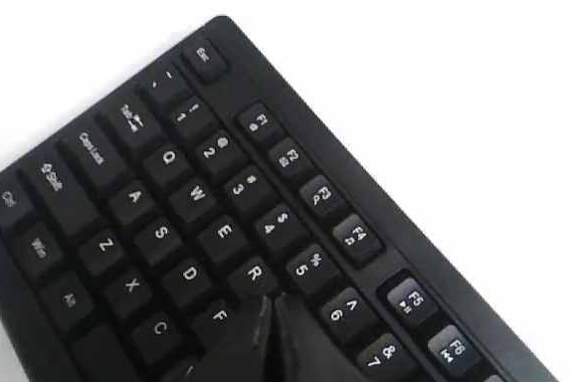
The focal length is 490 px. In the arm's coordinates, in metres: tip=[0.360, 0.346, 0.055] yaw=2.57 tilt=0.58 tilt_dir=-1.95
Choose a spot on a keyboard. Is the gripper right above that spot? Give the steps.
Keyboard: pixel (199, 193)
Going straight down, the gripper lands at: (284, 347)
Gap right in the picture ≈ -0.032 m
Gap up in the picture ≈ 0.055 m
Picture right, in the arm's axes = (cos(yaw), sin(yaw)) = (cos(2.57), sin(2.57)) = (-0.841, 0.541)
Picture up, in the arm's axes = (-sin(yaw), cos(yaw)) = (-0.541, -0.841)
Move = gap right × picture right + gap up × picture up = -0.032 × (-0.841, 0.541) + 0.055 × (-0.541, -0.841) = (-0.003, -0.064) m
New position = tip + move = (0.360, 0.346) + (-0.003, -0.064) = (0.357, 0.282) m
Length of the move = √((-0.003)² + (-0.064)²) = 0.064 m
Lined up (within 0.02 m)? 0.064 ≥ 0.02, so no
